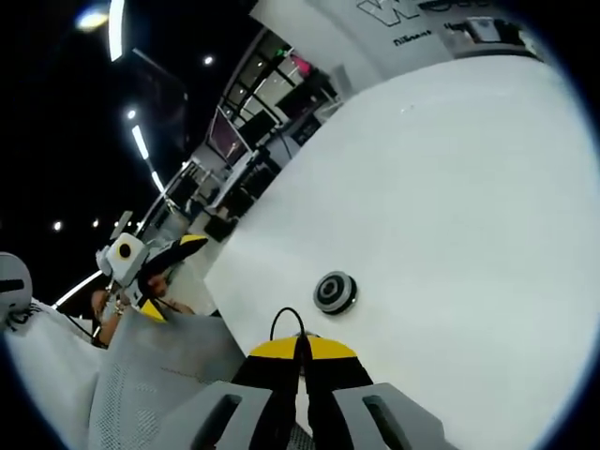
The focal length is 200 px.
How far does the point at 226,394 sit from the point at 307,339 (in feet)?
0.189

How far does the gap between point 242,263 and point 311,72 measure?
7.712 ft

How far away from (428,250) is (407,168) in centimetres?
14.3

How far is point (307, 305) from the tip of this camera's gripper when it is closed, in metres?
0.093

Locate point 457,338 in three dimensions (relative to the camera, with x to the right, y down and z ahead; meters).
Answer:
(0.108, 0.070, 0.094)

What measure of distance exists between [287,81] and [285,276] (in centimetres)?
354.4

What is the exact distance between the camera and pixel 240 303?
1.052 ft

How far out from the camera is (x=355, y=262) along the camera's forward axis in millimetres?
210

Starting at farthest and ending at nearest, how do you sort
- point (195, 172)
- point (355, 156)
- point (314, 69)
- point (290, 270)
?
point (195, 172) > point (314, 69) > point (355, 156) > point (290, 270)

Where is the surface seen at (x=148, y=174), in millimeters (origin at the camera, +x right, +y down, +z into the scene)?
(-3385, -1398, 3231)

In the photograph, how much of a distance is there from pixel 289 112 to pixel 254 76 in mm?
1219

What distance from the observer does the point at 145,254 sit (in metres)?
0.254

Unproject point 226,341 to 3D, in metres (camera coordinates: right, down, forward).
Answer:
(-0.132, 0.179, 0.293)

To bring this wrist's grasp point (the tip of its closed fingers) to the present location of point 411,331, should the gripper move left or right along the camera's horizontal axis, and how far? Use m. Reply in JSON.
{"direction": "right", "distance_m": 0.079}

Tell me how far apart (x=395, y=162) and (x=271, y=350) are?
0.296 m

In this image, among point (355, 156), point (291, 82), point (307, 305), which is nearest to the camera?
point (307, 305)

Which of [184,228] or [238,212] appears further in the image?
[184,228]

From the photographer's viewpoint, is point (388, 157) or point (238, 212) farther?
point (238, 212)

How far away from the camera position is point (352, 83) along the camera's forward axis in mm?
1490

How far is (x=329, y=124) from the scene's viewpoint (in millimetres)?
723

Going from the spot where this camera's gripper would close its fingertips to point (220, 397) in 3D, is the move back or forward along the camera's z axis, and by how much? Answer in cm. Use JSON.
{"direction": "back", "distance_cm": 8.1}

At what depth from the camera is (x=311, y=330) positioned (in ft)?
0.626

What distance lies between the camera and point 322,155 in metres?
0.508

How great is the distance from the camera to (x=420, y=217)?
182mm

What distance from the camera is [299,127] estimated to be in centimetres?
193.5

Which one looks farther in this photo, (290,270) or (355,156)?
(355,156)

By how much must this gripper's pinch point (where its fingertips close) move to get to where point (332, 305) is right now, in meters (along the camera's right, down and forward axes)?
(0.023, -0.001, 0.047)
